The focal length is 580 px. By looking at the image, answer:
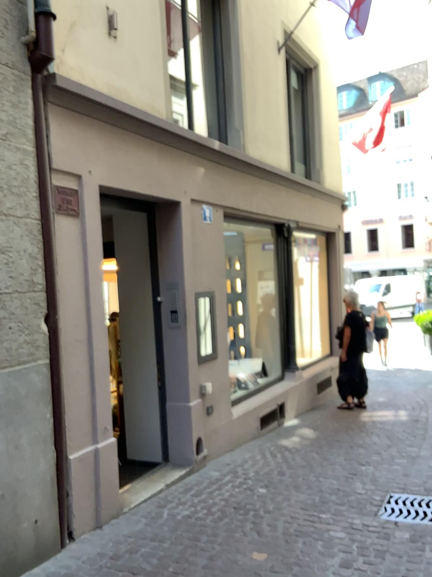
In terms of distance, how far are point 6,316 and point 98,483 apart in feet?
4.59

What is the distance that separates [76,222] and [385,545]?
2.76 meters

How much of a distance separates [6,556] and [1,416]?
29.0 inches

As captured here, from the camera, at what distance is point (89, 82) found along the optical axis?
400 centimetres

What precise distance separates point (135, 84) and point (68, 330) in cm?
206

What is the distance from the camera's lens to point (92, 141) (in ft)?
13.0

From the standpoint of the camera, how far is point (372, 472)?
497cm

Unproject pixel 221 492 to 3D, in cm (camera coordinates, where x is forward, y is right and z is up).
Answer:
(451, 4, -158)

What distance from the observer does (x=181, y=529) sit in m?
3.74

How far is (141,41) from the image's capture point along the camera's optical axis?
4.61 m

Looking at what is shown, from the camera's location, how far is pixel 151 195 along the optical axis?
4626mm

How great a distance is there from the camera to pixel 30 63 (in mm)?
3385

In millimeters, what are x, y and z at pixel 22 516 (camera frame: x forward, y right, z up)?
(3187, -1066, -1252)

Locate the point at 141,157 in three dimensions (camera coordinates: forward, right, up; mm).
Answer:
(4487, -579, 1007)

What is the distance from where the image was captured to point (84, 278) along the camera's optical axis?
378 cm

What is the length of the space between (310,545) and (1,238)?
2.52 m

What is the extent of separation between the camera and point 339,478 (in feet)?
15.9

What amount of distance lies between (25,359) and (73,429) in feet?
2.19
